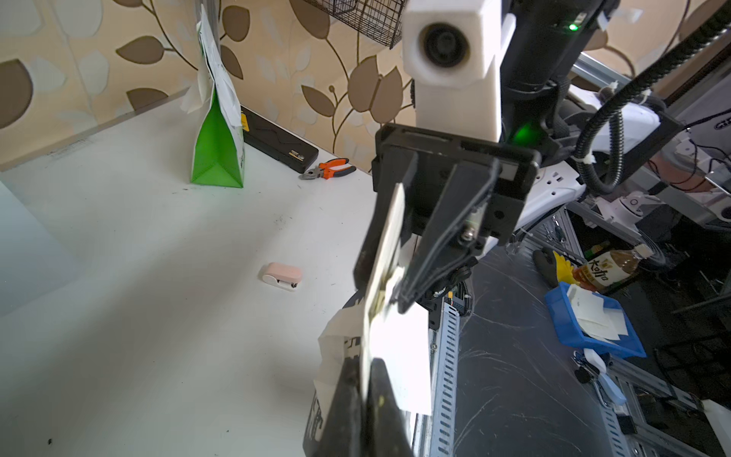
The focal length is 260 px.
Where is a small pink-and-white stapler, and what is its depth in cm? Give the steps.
Pixel: (282, 276)
Endpoints: (261, 268), (300, 281)
Apparent size = sqrt((300 - 261)^2 + (281 - 268)^2) = 41 px
Real size: about 7.4 cm
Depth = focal length * real size / apparent size = 260 * 7.4 / 41 = 46.9 cm
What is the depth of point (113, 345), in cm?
33.1
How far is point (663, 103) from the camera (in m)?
0.318
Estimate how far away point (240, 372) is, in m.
0.360
